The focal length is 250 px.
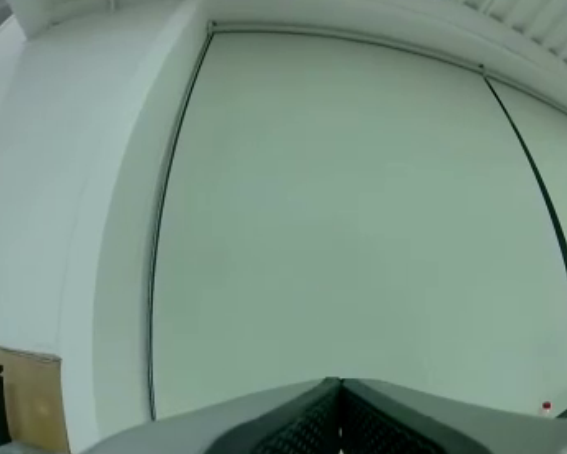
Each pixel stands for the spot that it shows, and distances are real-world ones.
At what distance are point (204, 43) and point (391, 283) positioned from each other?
1375 mm

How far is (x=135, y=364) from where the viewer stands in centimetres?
54.1

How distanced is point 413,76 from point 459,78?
1.239 ft

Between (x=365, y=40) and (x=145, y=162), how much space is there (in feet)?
4.21

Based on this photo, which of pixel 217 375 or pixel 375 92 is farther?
pixel 375 92

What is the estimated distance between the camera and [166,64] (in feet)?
2.58

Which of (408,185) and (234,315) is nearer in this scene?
(234,315)

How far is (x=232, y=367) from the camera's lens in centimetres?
58.3

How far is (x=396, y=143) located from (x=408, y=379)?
32.91 inches

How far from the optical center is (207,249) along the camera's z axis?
0.71 meters

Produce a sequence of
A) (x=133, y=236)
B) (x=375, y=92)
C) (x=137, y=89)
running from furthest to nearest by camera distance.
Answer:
(x=375, y=92)
(x=137, y=89)
(x=133, y=236)

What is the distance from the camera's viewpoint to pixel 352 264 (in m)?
0.69

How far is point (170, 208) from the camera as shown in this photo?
0.76 m

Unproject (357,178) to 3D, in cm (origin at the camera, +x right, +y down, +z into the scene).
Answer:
(24.5, -16.9, 81.2)

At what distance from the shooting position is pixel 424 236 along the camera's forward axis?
0.73 m

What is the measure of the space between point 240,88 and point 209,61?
270 mm

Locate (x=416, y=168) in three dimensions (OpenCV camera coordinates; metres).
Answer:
(0.489, -0.232, 0.840)

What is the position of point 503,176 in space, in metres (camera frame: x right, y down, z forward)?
(0.981, -0.265, 0.857)

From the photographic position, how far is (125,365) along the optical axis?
0.50 metres

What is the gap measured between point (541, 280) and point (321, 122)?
111.3 centimetres

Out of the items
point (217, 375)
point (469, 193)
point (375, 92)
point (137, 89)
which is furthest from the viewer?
point (375, 92)

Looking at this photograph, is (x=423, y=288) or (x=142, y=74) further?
(x=142, y=74)

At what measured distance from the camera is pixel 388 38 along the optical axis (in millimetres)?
1205
